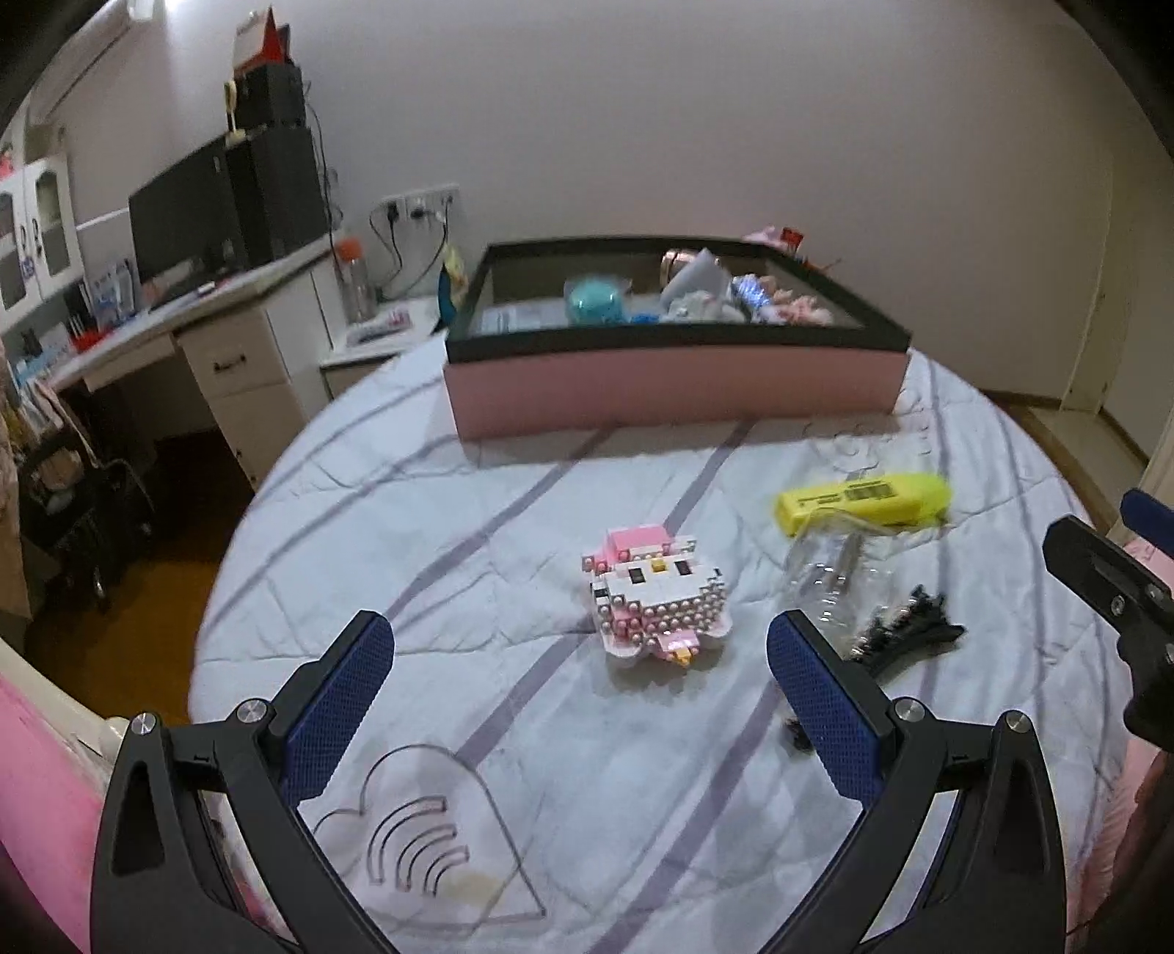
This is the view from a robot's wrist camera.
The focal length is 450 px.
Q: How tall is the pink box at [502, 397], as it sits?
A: 4 cm
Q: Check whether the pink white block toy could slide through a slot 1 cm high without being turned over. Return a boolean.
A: False
